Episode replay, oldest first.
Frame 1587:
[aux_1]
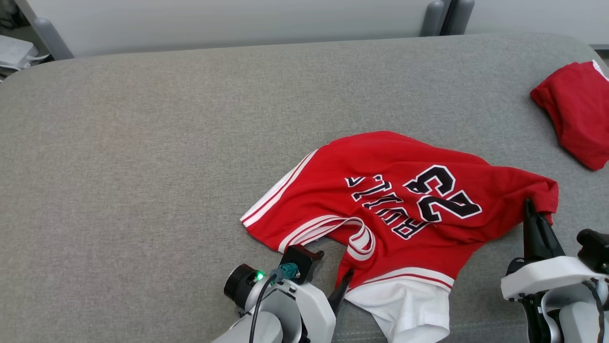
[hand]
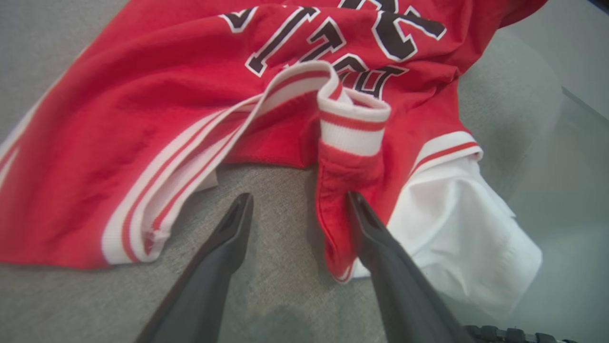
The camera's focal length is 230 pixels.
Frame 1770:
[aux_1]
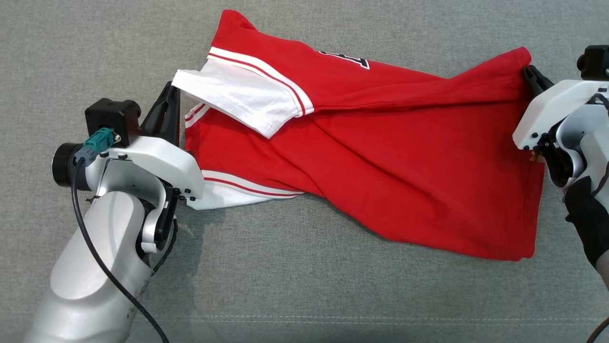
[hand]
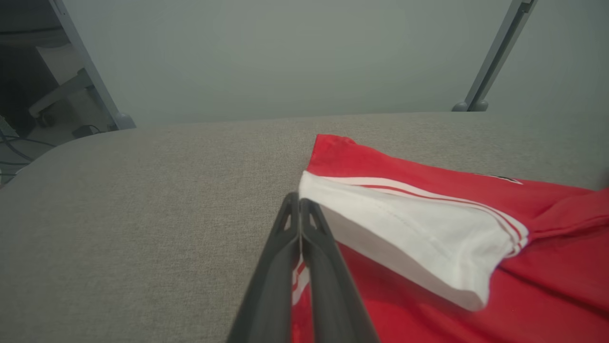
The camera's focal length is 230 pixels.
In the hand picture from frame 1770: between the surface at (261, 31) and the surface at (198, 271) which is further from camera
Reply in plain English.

The surface at (261, 31) is further.

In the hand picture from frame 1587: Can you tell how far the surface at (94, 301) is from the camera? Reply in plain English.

Close to 0.09 metres.

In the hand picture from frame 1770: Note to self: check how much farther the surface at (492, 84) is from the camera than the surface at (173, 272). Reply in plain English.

Looks like 0.47 metres.

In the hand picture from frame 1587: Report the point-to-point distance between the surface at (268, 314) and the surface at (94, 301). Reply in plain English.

I'd say 0.08 metres.

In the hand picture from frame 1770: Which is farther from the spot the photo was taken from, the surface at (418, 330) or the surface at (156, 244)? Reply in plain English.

It's the surface at (156, 244).

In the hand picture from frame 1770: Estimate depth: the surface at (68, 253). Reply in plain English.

That's 0.18 metres.

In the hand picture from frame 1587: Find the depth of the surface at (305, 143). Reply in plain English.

It's roughly 0.14 metres from the lens.

